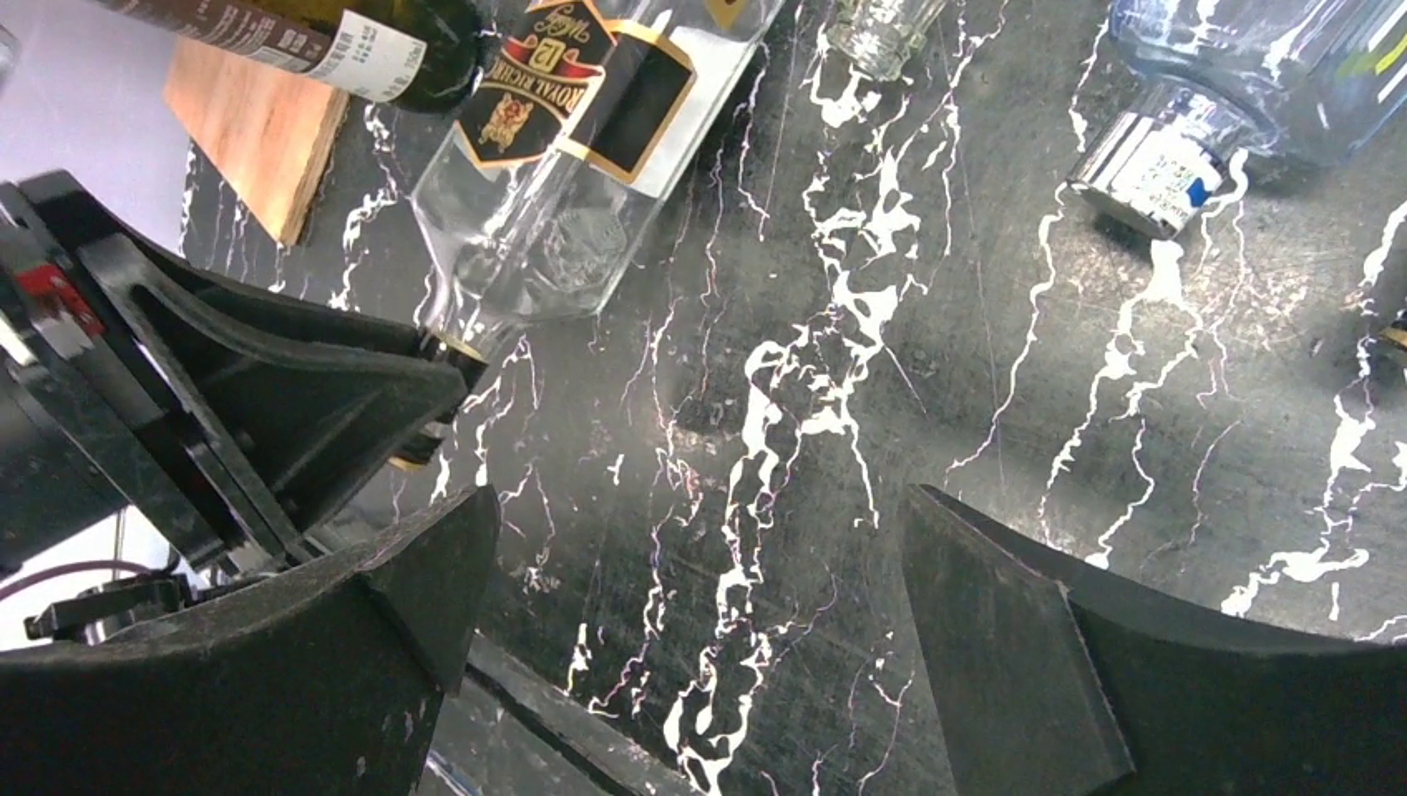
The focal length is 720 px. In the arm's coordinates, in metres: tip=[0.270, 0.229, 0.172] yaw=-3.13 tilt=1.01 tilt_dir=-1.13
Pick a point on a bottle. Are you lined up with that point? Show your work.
Bottle: pixel (1273, 75)
Going straight down, the gripper lands at: (918, 455)
Error right in the image ≈ 0.106 m
Error up in the image ≈ 0.096 m
Image right, in the arm's axes = (cos(yaw), sin(yaw)) = (cos(-3.13), sin(-3.13)) = (-1.000, -0.012)
Image up, in the arm's axes = (-sin(yaw), cos(yaw)) = (0.012, -1.000)
Move = error right × image right + error up × image up = 0.106 × (-1.000, -0.012) + 0.096 × (0.012, -1.000) = (-0.105, -0.097) m
Goal = tip + move = (0.270, 0.229) + (-0.105, -0.097) = (0.165, 0.132) m
Length of the move = √((-0.105)² + (-0.097)²) = 0.143 m
Lined up (within 0.02 m)? 0.143 ≥ 0.02, so no
